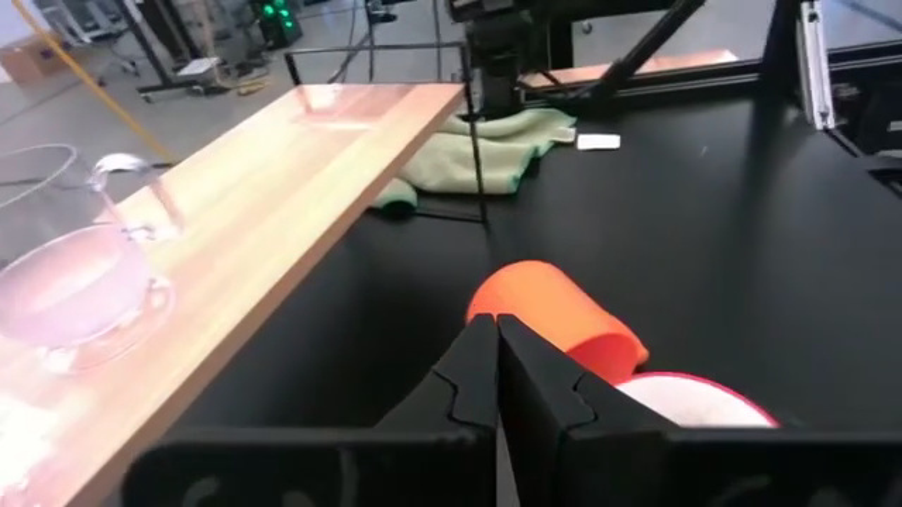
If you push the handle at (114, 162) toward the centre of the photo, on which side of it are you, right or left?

Left

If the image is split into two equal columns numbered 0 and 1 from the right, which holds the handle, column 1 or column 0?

Column 1

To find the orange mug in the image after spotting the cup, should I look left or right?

Right

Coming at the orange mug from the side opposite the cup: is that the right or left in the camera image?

Right

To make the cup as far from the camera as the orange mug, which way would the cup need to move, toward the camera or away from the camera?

Away from the camera

